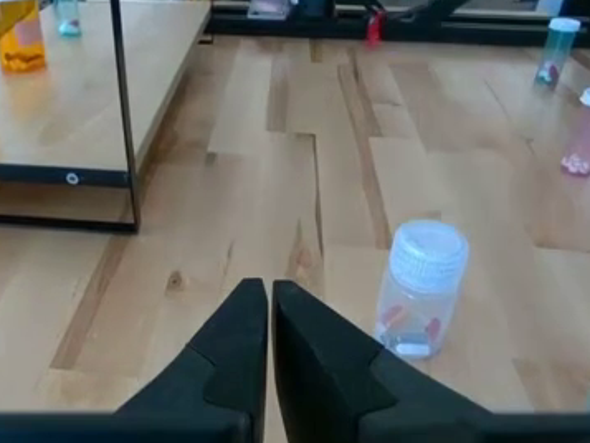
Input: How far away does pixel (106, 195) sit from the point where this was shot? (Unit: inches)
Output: Roughly 12.9 inches.
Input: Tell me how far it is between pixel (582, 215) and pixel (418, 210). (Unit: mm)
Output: Roughly 100 millimetres.
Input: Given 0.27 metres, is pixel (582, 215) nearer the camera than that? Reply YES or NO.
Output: NO.
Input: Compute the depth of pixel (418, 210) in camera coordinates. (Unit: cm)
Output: Roughly 34.1 centimetres.
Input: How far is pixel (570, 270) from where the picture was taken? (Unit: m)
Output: Roughly 0.312 metres.
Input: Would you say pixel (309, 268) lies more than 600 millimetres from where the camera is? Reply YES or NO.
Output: NO.
